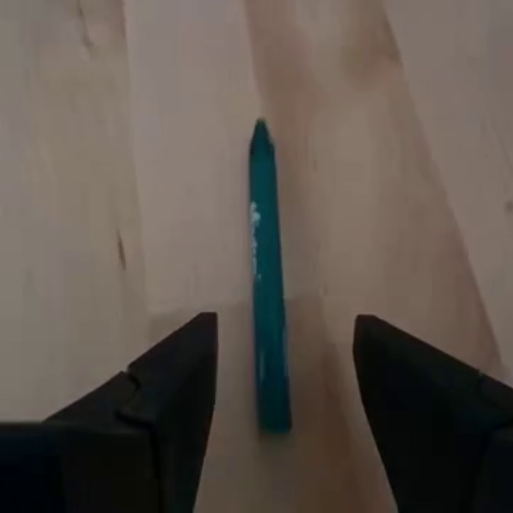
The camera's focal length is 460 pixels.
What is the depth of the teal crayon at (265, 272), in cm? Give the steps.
Actual size ≈ 9.4 cm
Edge pixels: (258, 120), (274, 433)
Size in the image = √((274 − 258)² + (433 − 120)²) = 313 px
Depth = focal length × actual size / size in the image = 460 × 9.4 / 313 = 13.8 cm
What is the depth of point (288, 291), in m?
0.133
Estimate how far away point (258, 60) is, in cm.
16.3
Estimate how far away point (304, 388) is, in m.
0.123
